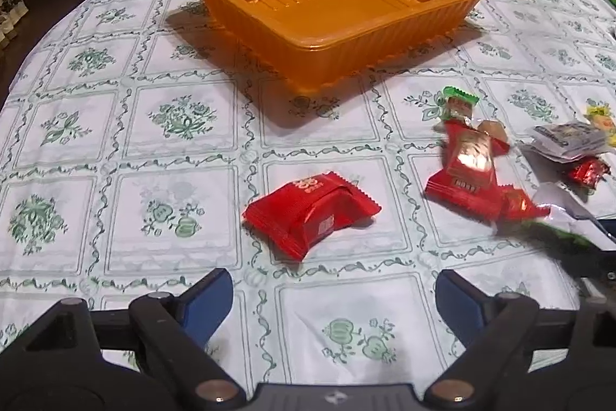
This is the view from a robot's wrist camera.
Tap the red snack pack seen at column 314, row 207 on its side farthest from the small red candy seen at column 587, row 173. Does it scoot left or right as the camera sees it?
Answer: Right
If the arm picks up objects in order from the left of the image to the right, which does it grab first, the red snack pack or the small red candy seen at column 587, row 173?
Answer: The red snack pack
